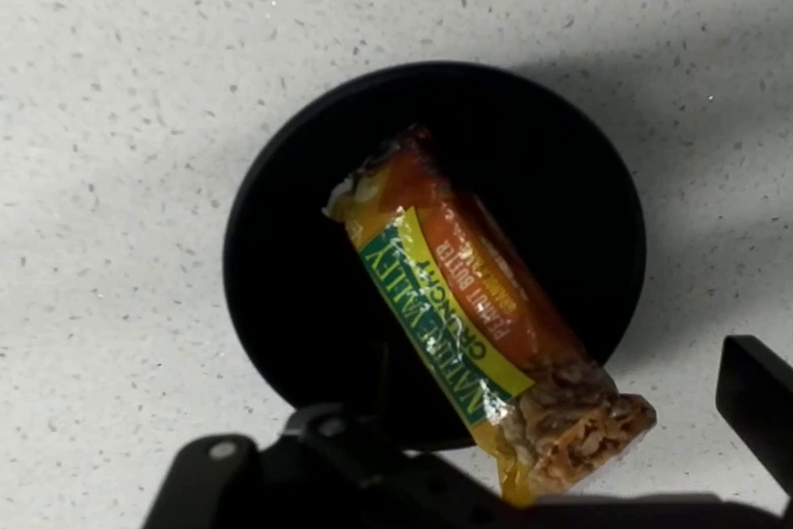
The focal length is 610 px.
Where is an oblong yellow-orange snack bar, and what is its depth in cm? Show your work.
Position in the image: (547, 413)
Edge pixels: (354, 175), (592, 470)
Span in the image = √((592 − 354)² + (470 − 175)²) = 379 px
Actual span ≈ 10.6 cm
Distance = focal length × actual span ÷ span in the image = 610 × 10.6 ÷ 379 = 17.1 cm
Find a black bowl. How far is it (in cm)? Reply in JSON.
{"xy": [585, 202], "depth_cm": 18.8}
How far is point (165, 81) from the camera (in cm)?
20.3
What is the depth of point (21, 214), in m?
0.217
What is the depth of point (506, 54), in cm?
21.0
